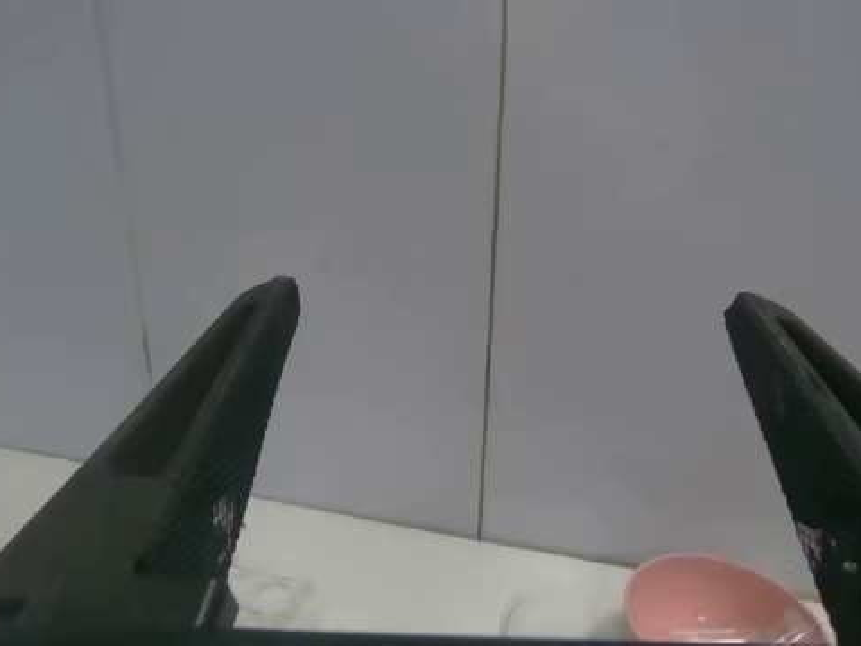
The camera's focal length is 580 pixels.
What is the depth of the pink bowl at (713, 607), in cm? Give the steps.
Real size ≈ 13.8 cm
Opposite edges: (625, 597), (797, 600)
Apparent size = √((797 - 625)² + (600 - 597)²) = 172 px
Distance from the camera = focal length · real size / apparent size = 580 · 13.8 / 172 = 46.5 cm
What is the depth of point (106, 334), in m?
0.672
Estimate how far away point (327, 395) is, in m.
0.626
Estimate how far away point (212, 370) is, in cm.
9.3
